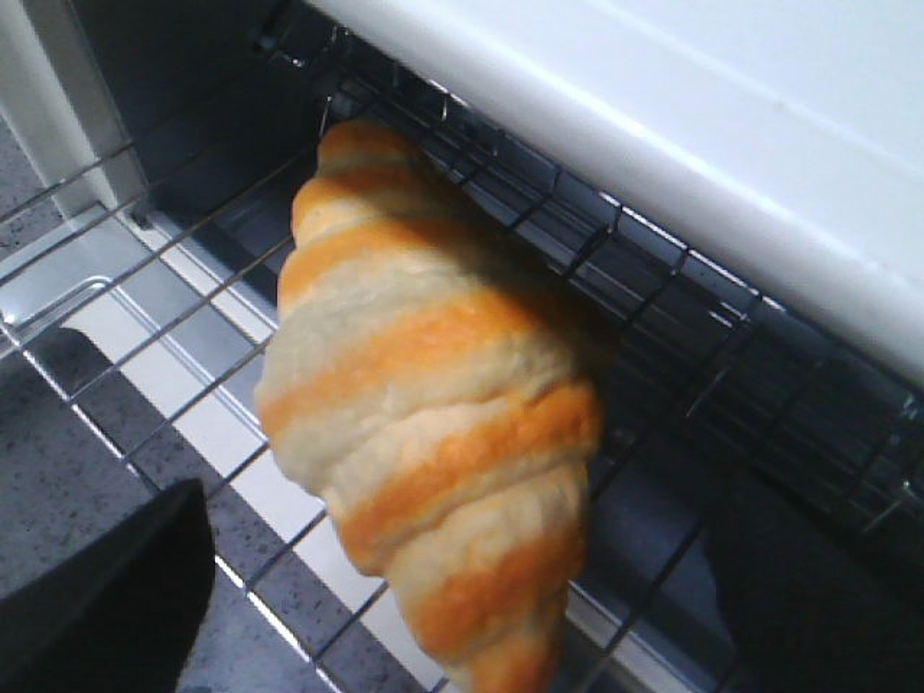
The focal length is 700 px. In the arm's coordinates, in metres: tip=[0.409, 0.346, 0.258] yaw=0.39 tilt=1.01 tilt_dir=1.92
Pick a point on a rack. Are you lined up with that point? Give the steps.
Rack: at (726, 383)
Going straight down, the gripper lands at: (463, 578)
Gap right in the image ≈ 0.098 m
Gap up in the image ≈ 0.088 m
Image right, in the arm's axes = (cos(yaw), sin(yaw)) = (cos(0.39), sin(0.39)) = (0.925, 0.380)
Image up, in the arm's axes = (-sin(yaw), cos(yaw)) = (-0.380, 0.925)
Move = gap right · image right + gap up · image up = 0.098 · (0.925, 0.380) + 0.088 · (-0.380, 0.925) = (0.057, 0.119) m
Target = tip + move = (0.409, 0.346) + (0.057, 0.119) = (0.466, 0.465) m
Distance to move = √(0.057² + 0.119²) = 0.132 m
Lined up (within 0.02 m)? 0.132 ≥ 0.02, so no
